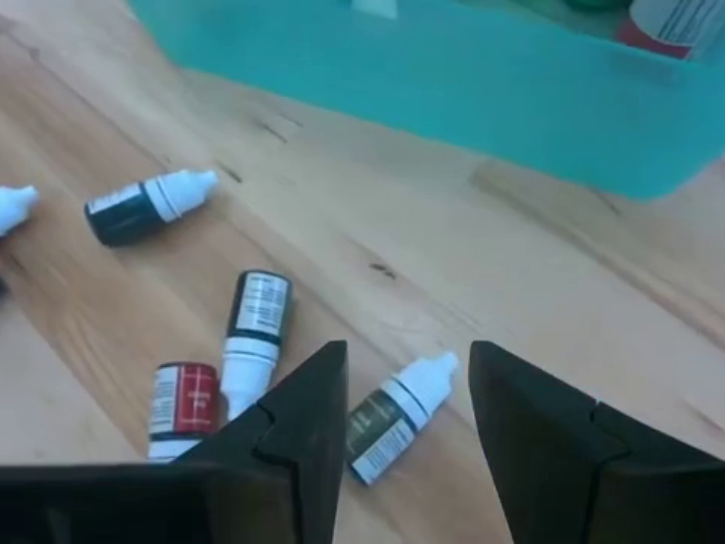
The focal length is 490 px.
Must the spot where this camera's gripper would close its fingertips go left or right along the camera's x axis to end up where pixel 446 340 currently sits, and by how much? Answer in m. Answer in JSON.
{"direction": "right", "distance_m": 0.018}

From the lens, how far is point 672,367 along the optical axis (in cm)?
16.2

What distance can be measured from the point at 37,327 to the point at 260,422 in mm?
154

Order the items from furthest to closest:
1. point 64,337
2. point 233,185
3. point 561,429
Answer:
1. point 233,185
2. point 64,337
3. point 561,429

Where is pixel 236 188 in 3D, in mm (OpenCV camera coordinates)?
(-52, -34, 202)

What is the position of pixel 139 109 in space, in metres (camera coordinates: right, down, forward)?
(-0.101, -0.074, 0.222)

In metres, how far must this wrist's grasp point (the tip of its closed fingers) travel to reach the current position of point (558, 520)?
0.047

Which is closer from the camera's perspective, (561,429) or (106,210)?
(561,429)

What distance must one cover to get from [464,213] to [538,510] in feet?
0.435

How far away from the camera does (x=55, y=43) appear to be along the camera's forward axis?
0.800ft

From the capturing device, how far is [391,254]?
0.608ft

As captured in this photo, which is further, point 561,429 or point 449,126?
point 449,126

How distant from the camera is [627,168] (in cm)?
17.6

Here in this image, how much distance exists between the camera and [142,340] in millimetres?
176

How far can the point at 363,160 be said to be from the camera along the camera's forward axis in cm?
20.4

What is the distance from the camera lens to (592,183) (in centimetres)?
19.2

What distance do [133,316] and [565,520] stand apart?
0.528 feet

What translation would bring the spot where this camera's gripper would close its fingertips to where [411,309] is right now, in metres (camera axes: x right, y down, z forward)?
(0.007, -0.006, 0.067)

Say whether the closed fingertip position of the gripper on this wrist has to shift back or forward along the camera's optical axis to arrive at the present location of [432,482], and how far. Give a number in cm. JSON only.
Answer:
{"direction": "forward", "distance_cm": 4.2}

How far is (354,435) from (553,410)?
8.2 cm

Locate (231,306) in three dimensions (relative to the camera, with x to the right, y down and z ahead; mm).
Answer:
(-44, 11, 165)

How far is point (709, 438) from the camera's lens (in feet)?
0.501

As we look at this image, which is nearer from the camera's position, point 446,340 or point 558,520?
point 558,520

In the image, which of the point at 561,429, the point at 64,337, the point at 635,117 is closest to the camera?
the point at 561,429

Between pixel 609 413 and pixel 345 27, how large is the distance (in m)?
0.146

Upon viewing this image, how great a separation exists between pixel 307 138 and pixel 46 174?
0.372 feet

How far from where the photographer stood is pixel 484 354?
9.7 cm
